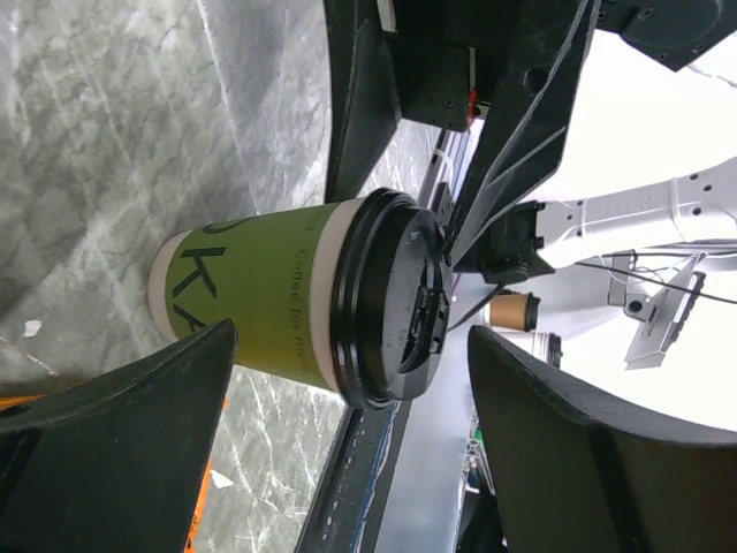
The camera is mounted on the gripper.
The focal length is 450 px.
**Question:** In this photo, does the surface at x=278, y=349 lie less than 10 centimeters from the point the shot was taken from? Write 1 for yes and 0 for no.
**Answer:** 0

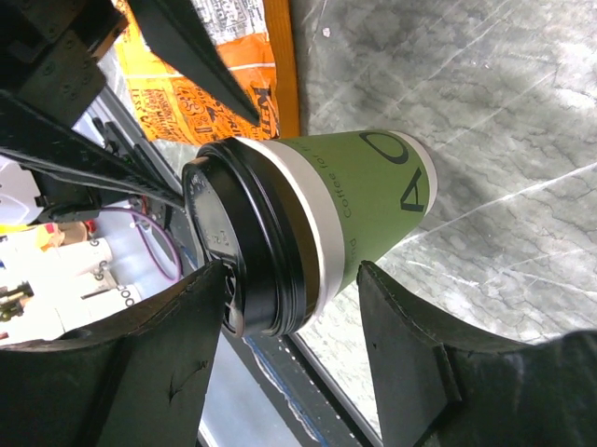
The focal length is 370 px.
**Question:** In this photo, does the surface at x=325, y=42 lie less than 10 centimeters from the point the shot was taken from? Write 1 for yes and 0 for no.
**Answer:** 0

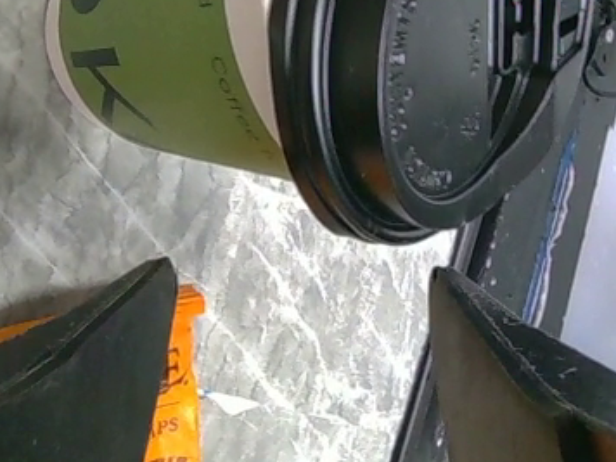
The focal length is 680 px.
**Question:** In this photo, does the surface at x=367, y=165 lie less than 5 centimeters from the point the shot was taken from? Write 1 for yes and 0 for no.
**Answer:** 0

